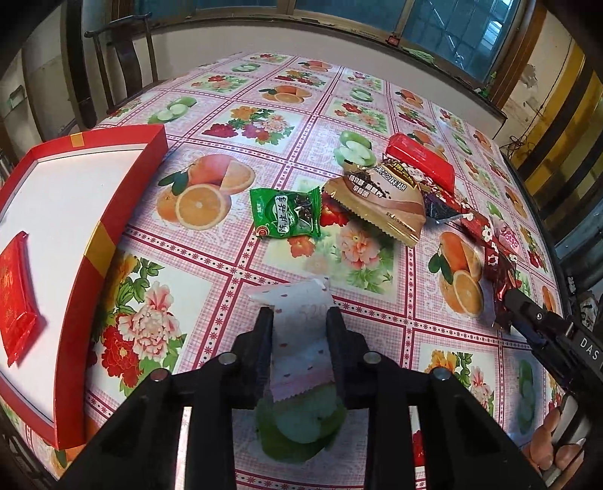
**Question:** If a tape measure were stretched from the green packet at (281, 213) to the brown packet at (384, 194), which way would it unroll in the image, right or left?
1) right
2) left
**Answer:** 1)

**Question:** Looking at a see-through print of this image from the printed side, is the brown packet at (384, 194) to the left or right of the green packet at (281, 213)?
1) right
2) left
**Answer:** 1)

